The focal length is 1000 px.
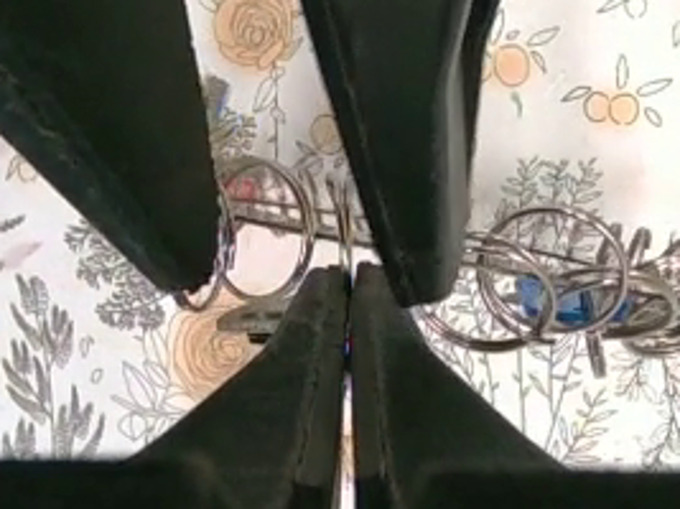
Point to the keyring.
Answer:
(271,220)

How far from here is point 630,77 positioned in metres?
0.300

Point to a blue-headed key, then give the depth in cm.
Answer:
(564, 299), 31.0 cm

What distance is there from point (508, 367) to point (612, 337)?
34 mm

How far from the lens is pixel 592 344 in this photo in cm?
31.1

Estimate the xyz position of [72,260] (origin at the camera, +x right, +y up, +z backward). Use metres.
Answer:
(-0.088, -0.002, -0.335)

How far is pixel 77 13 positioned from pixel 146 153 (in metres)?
0.018

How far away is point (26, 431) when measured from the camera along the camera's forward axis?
0.345 m

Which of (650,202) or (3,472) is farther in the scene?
(650,202)

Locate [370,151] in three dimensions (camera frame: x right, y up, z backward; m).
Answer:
(0.003, 0.009, -0.090)

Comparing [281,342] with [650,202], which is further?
[650,202]

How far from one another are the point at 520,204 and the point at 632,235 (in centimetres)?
3.5

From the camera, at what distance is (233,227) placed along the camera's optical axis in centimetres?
32.6

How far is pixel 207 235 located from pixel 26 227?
0.233 m

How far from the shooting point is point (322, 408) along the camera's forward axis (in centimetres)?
9.3

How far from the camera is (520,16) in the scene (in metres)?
0.303

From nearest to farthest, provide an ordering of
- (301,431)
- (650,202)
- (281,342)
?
1. (301,431)
2. (281,342)
3. (650,202)

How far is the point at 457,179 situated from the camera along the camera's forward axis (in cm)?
10.1

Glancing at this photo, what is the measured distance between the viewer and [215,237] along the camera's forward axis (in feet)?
0.403
